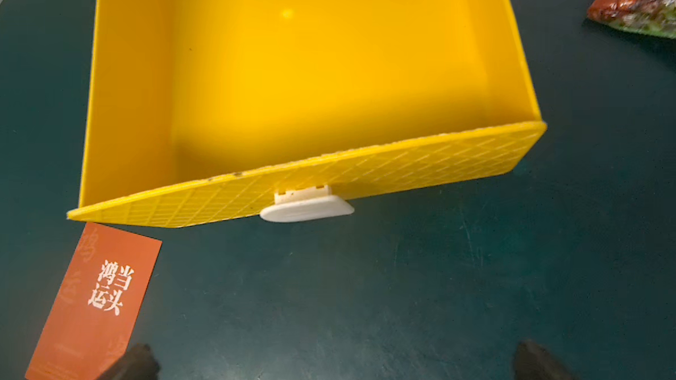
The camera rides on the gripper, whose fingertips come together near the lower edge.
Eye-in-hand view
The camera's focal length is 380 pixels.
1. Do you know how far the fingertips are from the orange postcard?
Approximately 14.5in.
